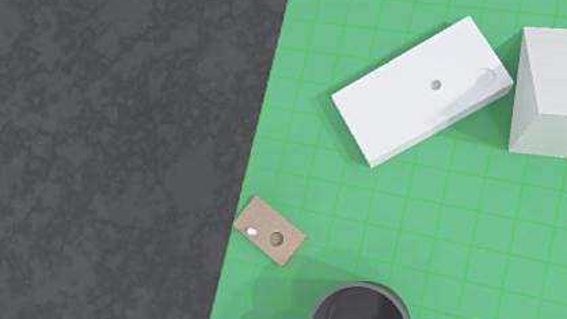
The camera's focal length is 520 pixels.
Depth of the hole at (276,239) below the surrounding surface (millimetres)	7
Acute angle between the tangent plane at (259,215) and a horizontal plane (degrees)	0
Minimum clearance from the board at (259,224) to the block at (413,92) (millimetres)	88
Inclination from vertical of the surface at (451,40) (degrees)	90
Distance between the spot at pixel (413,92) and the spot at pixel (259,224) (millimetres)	185
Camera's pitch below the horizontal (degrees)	71
